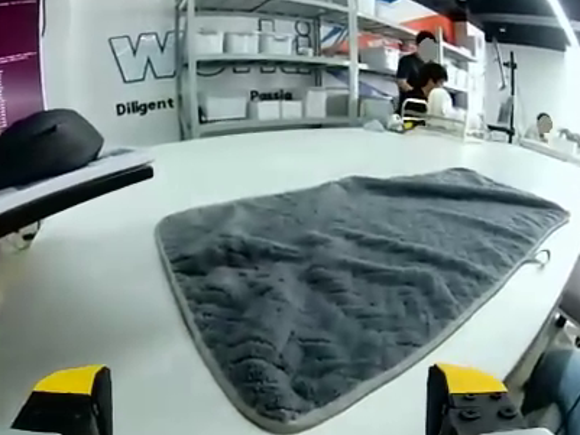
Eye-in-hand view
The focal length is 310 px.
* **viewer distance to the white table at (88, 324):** 0.193m
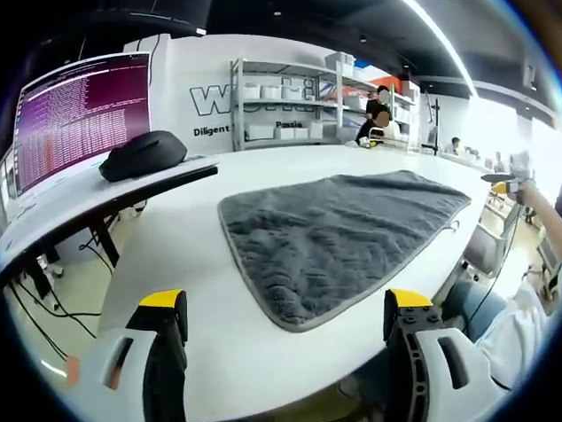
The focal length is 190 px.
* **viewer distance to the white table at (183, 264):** 0.211m
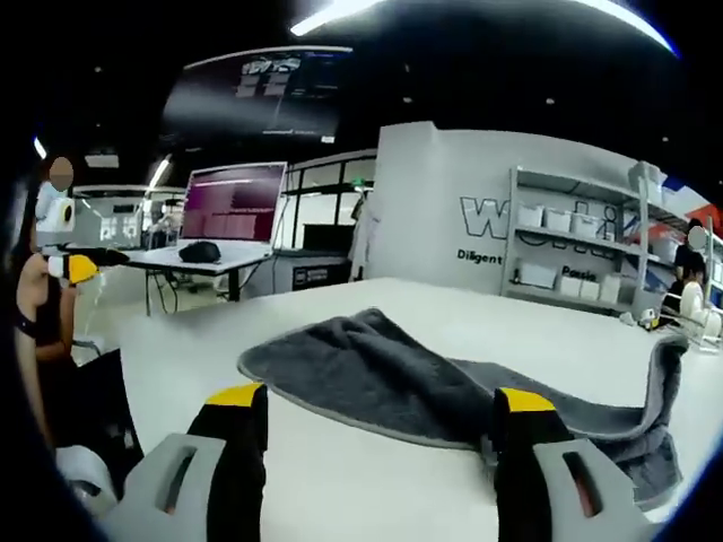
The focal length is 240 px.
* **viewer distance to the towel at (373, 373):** 0.288m
